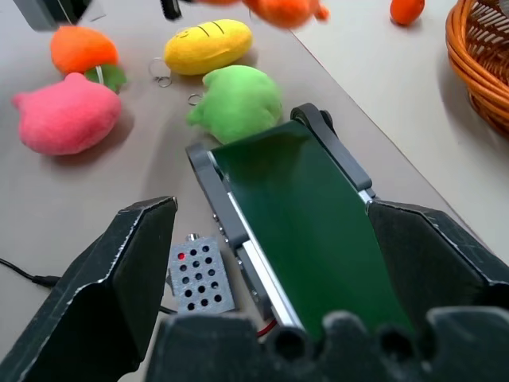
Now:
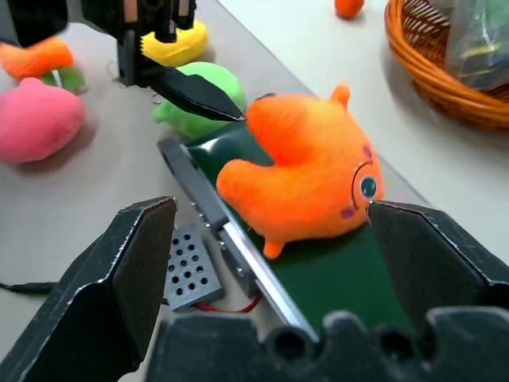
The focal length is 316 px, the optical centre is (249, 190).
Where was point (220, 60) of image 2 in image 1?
[261, 65]
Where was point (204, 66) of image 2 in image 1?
[242, 69]
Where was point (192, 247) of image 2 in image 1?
[209, 260]
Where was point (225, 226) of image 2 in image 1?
[244, 244]
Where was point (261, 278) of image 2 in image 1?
[276, 307]
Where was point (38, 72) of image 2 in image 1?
[83, 67]
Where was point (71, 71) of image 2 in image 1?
[115, 68]
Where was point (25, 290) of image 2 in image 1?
[44, 283]
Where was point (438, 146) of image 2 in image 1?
[498, 173]
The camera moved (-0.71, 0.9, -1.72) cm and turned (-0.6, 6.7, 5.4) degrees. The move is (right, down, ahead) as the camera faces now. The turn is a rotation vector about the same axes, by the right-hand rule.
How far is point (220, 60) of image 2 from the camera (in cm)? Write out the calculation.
Same point in image 1: (261, 65)
Lens distortion: small
With the camera's turn undone = (261, 65) rotated by (0.6, -6.7, -5.4) degrees = (212, 62)
Parallax in x = 212 - 220 = -8 px, too small to triangulate
Estimated depth ≈ 40.6 cm
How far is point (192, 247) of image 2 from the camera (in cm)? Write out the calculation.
Same point in image 1: (209, 260)
Lens distortion: small
With the camera's turn undone = (209, 260) rotated by (0.6, -6.7, -5.4) degrees = (178, 263)
Parallax in y = 263 - 247 = 16 px
Pixels from centre = 263 - 190 = 73 px
Depth = (focal length · move down - pixels from centre · move ahead) / parallax = (316 · 0.9 - 73 · (-1.72)) / 16 = (284.4 - (-125.56)) / 16 = 409.96 / 16 = 25.6 cm
